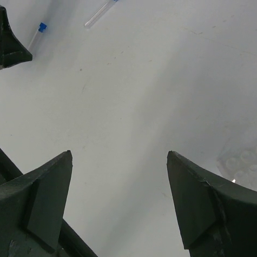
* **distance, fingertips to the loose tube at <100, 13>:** 13 in
